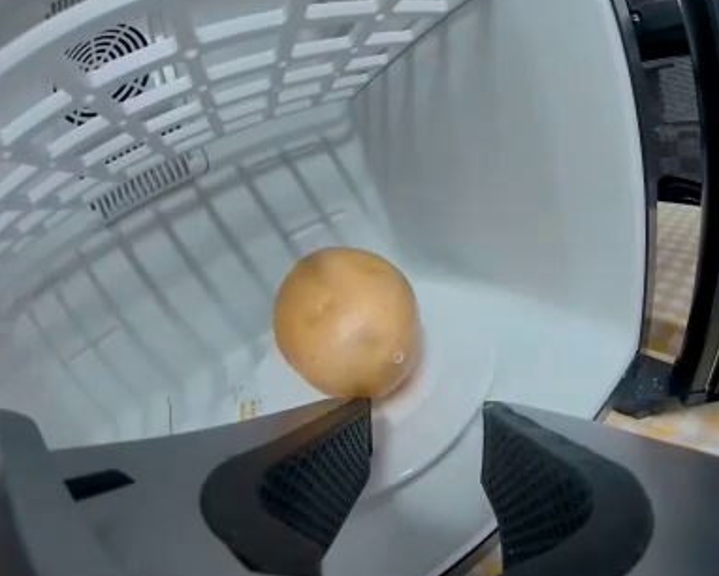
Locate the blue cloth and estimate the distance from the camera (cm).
Not visible

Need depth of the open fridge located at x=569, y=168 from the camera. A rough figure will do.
9 centimetres

